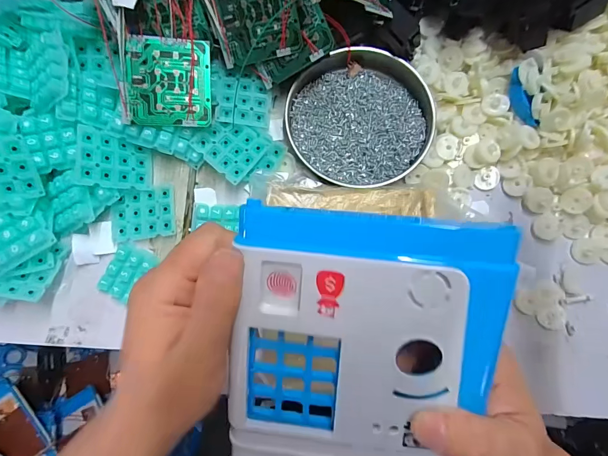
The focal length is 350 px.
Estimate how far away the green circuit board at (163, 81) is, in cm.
29.9
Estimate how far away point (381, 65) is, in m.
0.321
